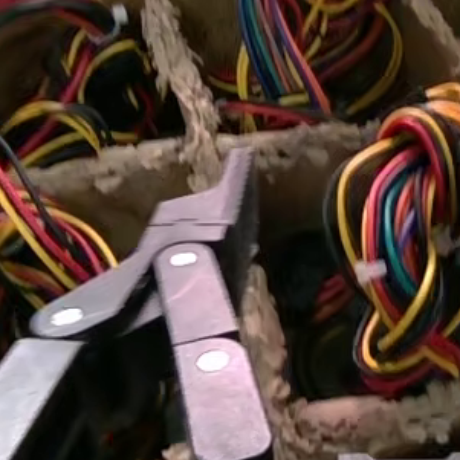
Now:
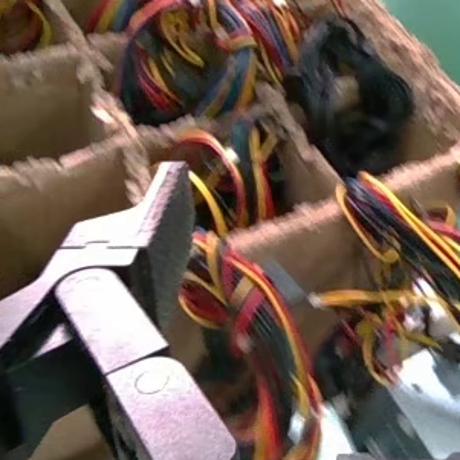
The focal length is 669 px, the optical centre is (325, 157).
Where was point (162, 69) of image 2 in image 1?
out of view
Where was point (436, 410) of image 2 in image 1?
out of view
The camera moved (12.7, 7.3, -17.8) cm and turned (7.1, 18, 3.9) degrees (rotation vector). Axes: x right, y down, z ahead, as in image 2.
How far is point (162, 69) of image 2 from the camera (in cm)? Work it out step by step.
In image 1: out of view, so can't triangulate
Depth ≈ 41.3 cm
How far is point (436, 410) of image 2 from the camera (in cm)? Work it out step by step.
In image 1: out of view, so can't triangulate
Depth ≈ 31.3 cm
